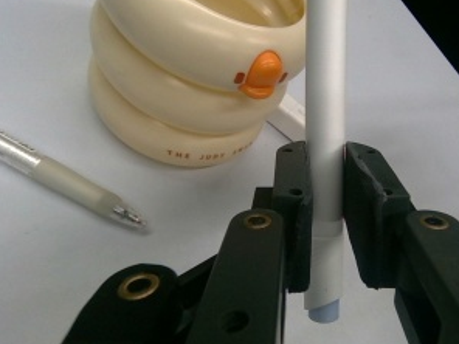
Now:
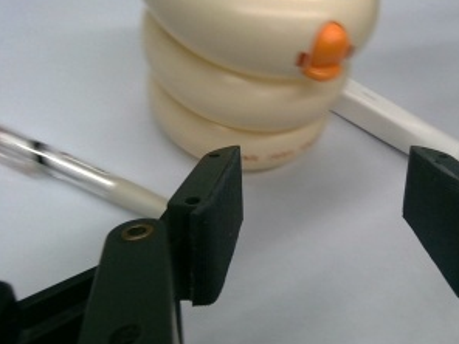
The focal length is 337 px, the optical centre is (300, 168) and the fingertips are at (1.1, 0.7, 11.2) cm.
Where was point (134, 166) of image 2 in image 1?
[64, 147]
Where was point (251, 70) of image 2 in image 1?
[194, 79]
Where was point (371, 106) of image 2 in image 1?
[299, 120]
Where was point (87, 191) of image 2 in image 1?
[10, 166]
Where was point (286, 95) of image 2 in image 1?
[223, 105]
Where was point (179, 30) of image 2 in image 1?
[129, 30]
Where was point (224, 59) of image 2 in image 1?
[170, 65]
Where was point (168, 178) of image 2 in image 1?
[98, 164]
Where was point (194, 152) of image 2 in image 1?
[130, 142]
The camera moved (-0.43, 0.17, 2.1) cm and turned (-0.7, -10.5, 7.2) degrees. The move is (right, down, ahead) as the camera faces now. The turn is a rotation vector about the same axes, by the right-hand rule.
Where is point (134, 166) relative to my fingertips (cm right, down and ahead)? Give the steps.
Same point in image 1: (64, 147)
Lens distortion: small
Without the rotation = (64, 147) rotated by (0.7, 10.5, -7.2) degrees = (145, 168)
Shift in x = 145 - 134 = 11 px
Pixels from centre = 145 - 300 = -155 px
Depth = (focal length · move right - pixels from centre · move ahead) / shift = (337 · (-0.43) - (-155) · 2.1) / 11 = (-144.91 - (-325.5)) / 11 = 180.59 / 11 = 16.4 cm
Right of the camera = (x - centre x) · depth / focal length = (134 - 300) · 16.4 / 337 = -8.1 cm
Down from the camera = (y - centre y) · depth / focal length = (166 - 168) · 16.4 / 337 = -0.1 cm
Offset = (right, down, depth) - fingertips = (-8.1, -0.1, 16.4) - (1.1, 0.7, 11.2) = (-9.2, -0.8, 5.2) cm
Between the fingers? no
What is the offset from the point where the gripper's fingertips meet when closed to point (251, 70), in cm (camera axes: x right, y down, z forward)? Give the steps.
Same point in image 1: (194, 79)
Lens distortion: small
Without the rotation = (194, 79) rotated by (0.7, 10.5, -7.2) degrees = (248, 88)
Shift in y = 88 - 70 = 18 px
Pixels from centre = 88 - 168 = -80 px
Depth = (focal length · move down - pixels from centre · move ahead) / shift = (337 · 0.17 - (-80) · 2.1) / 18 = (57.29 - (-168)) / 18 = 225.29 / 18 = 12.5 cm
Right of the camera = (x - centre x) · depth / focal length = (251 - 300) · 12.5 / 337 = -1.8 cm
Down from the camera = (y - centre y) · depth / focal length = (70 - 168) · 12.5 / 337 = -3.6 cm
Offset = (right, down, depth) - fingertips = (-1.8, -3.6, 12.5) - (1.1, 0.7, 11.2) = (-2.9, -4.3, 1.3) cm
Between the fingers? no
